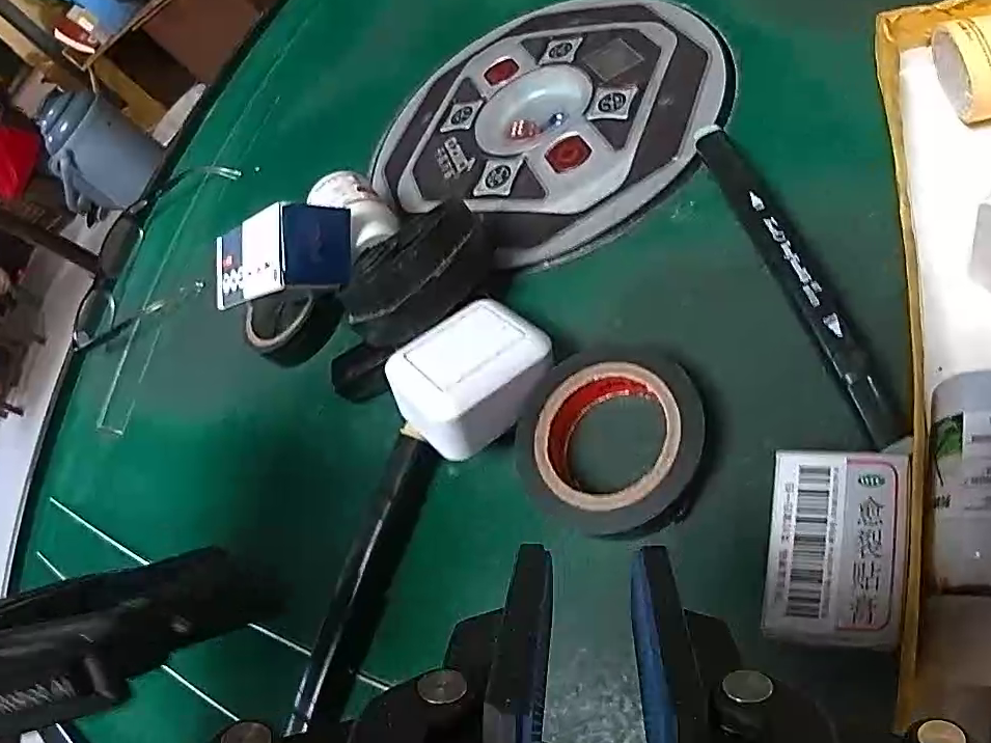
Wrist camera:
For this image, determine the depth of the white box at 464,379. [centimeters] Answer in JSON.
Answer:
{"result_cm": 20.2}
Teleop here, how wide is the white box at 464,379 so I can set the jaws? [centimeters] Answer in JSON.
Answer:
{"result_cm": 5.3}
